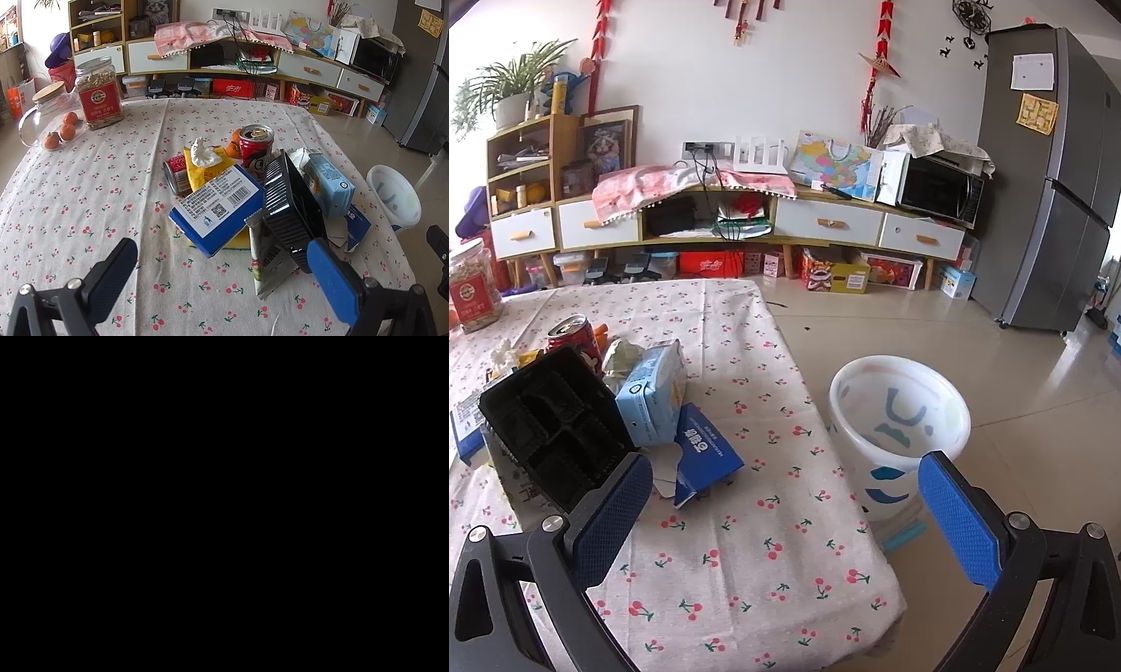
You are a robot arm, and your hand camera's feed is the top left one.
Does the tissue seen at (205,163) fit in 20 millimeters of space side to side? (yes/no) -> No
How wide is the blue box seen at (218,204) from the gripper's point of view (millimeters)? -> 56
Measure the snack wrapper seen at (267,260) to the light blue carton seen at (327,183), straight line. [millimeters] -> 119
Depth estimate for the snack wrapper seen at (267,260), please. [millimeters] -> 209
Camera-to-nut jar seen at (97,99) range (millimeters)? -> 336
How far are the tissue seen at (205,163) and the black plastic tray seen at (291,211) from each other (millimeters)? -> 118
